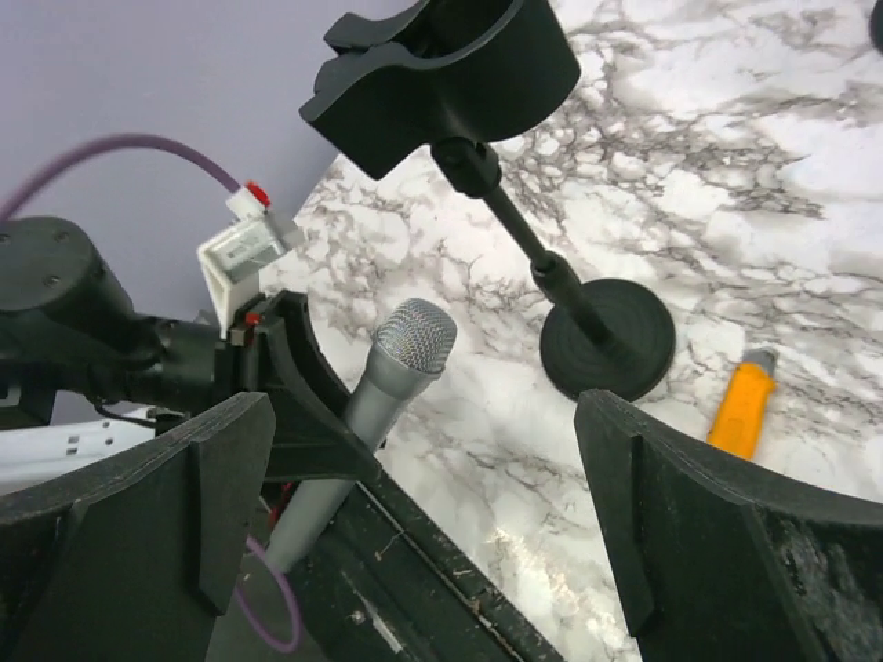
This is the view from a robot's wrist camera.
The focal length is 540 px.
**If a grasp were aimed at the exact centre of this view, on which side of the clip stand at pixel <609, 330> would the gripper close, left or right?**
left

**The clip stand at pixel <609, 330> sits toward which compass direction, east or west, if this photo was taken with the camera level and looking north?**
east

